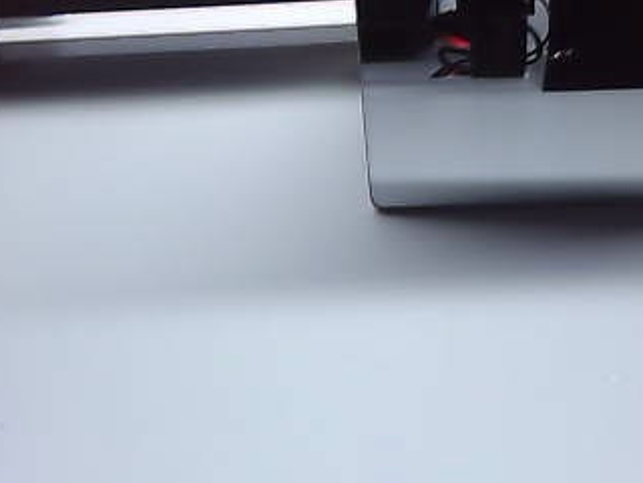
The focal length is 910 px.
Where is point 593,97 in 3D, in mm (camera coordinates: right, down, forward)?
(124, -65, 409)

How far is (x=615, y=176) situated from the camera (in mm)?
423

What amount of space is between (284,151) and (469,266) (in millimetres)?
159

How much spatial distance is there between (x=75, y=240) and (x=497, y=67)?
221 millimetres

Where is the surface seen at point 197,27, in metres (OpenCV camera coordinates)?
(-0.092, -0.160, 0.694)

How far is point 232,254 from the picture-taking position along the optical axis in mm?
433

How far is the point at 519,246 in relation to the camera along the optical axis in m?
0.410

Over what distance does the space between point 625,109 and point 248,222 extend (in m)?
0.188

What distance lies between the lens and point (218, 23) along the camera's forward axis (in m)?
0.691

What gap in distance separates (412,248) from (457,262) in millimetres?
24

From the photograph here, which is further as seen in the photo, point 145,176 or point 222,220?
point 145,176

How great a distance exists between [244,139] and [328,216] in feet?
0.356

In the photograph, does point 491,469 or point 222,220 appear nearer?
point 491,469

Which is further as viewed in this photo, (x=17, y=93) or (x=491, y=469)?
(x=17, y=93)

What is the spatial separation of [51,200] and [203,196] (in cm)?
8.3

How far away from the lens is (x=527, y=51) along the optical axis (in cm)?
40.3

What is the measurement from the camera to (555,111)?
41.4 centimetres

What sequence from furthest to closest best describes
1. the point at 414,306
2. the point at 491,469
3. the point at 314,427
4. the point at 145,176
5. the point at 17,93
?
the point at 17,93 > the point at 145,176 > the point at 414,306 > the point at 314,427 > the point at 491,469

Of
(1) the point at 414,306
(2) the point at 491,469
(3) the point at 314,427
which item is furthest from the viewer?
(1) the point at 414,306

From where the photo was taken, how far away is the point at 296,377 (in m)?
0.352

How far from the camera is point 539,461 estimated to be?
30.0 centimetres

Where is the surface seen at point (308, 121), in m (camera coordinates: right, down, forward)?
(-0.008, -0.072, 0.550)

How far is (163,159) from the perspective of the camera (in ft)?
1.724
